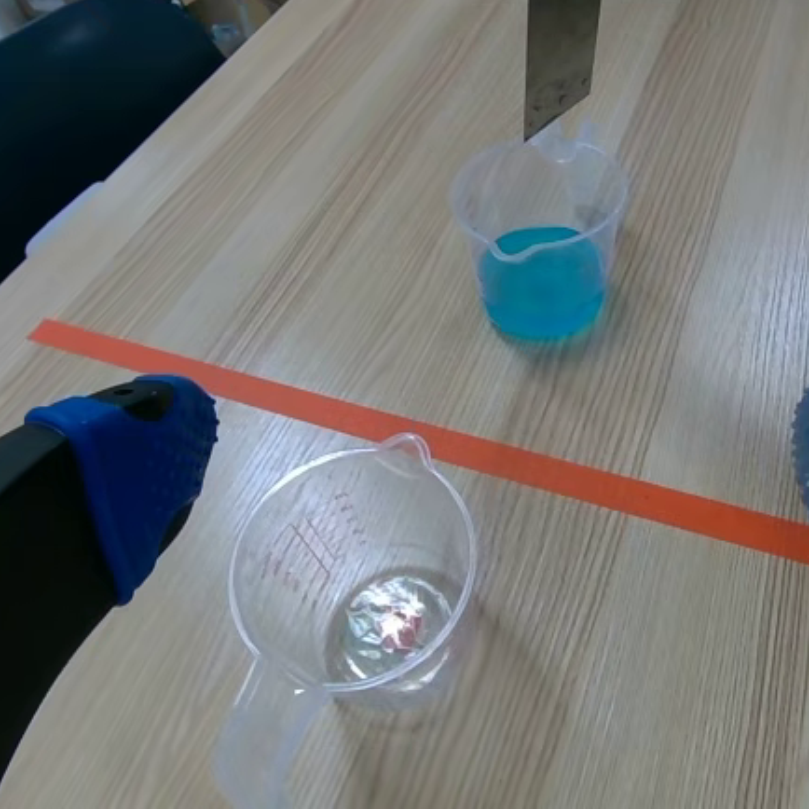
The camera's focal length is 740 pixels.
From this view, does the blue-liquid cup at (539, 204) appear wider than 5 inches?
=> Nope.
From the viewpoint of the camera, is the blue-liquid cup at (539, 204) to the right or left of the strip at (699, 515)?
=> Left.
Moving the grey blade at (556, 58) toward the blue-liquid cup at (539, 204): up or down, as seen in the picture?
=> Down.
